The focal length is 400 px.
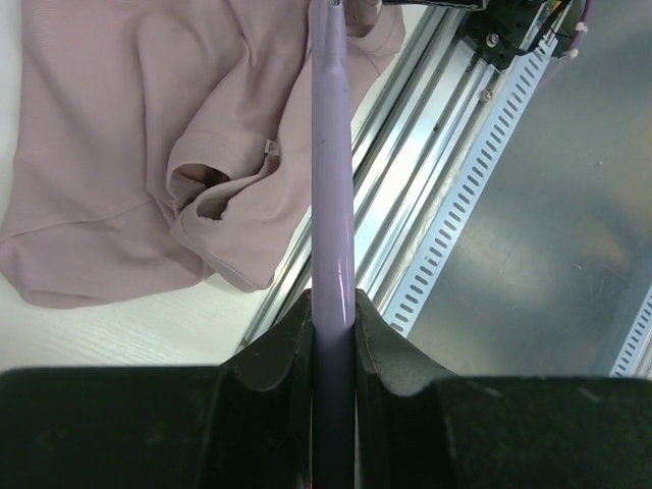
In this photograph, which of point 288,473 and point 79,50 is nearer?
point 288,473

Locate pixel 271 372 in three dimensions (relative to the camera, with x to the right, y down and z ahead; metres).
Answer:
(-0.011, 0.024, 0.074)

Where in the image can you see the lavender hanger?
[331,183]

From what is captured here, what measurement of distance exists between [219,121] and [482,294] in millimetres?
336

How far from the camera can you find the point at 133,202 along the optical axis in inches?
11.68

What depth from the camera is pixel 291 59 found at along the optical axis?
0.325 meters

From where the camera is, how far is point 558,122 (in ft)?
1.526

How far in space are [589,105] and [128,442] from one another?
58.9cm

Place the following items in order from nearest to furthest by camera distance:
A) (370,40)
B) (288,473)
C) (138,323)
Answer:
(288,473)
(138,323)
(370,40)

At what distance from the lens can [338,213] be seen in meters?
0.111

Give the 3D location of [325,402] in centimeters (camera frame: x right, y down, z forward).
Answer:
(-0.1, 4.0, 10.1)

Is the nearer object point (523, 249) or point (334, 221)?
point (334, 221)

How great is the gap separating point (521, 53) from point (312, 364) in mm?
435

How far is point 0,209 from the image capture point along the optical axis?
10.91 inches

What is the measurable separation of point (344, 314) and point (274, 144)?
0.790 ft

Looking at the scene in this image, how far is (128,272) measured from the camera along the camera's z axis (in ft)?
0.945

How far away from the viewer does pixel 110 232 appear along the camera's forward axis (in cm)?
28.9

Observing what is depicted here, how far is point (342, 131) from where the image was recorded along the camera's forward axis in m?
0.118
